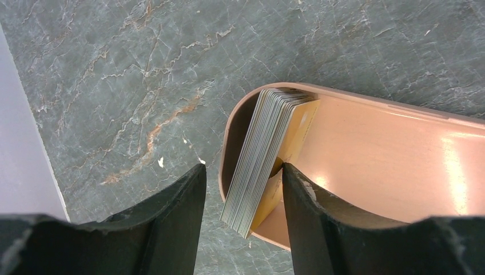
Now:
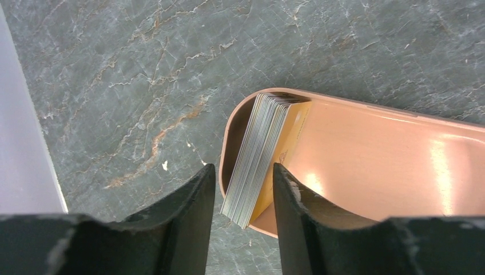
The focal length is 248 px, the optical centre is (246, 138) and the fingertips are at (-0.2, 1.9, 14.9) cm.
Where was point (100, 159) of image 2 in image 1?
[95, 154]
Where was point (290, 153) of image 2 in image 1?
[297, 154]
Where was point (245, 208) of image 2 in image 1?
[246, 215]
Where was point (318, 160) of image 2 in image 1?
[328, 162]
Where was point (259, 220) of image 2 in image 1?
[261, 227]
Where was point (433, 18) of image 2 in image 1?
out of view
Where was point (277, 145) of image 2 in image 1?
[282, 147]
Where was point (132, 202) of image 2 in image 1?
[129, 199]
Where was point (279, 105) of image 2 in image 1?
[286, 103]
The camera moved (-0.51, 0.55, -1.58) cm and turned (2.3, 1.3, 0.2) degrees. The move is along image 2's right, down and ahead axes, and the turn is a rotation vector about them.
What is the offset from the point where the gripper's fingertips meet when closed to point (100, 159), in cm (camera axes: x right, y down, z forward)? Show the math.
In image 1: (95, 154)
Lens distortion: small
With the camera's turn undone = (95, 154) rotated by (-2.3, -1.3, -0.2) degrees = (87, 165)
Disparity in x = 87 - 100 = -13 px
Pixels from centre = 87 - 246 = -159 px
Depth = (focal length × move right - pixels from centre × move ahead) / disparity = (248 × (-0.51) - (-159) × (-1.58)) / (-13) = (-126.48 - 251.22) / (-13) = -377.7 / (-13) = 29.1 cm
Right of the camera = (x - centre x) × depth / focal length = (100 - 246) × 29.1 / 248 = -17.1 cm
Down from the camera = (y - centre y) × depth / focal length = (159 - 138) × 29.1 / 248 = 2.5 cm
Offset = (right, down, depth) - fingertips = (-17.1, 2.5, 29.1) - (-0.2, 1.9, 14.9) = (-16.9, 0.6, 14.2) cm
Between the fingers? no
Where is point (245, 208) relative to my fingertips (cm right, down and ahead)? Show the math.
In image 1: (246, 215)
Lens distortion: small
With the camera's turn undone = (246, 215) rotated by (-2.3, -1.3, -0.2) degrees = (241, 226)
Disparity in y = 226 - 208 = 18 px
Pixels from centre = 226 - 138 = 88 px
Depth = (focal length × move down - pixels from centre × move ahead) / disparity = (248 × 0.55 - 88 × (-1.58)) / 18 = (136.4 - (-139.04)) / 18 = 275.44 / 18 = 15.3 cm
Right of the camera = (x - centre x) × depth / focal length = (245 - 246) × 15.3 / 248 = -0.1 cm
Down from the camera = (y - centre y) × depth / focal length = (208 - 138) × 15.3 / 248 = 4.3 cm
Offset = (right, down, depth) - fingertips = (-0.1, 4.3, 15.3) - (-0.2, 1.9, 14.9) = (0.1, 2.4, 0.4) cm
Between the fingers? no
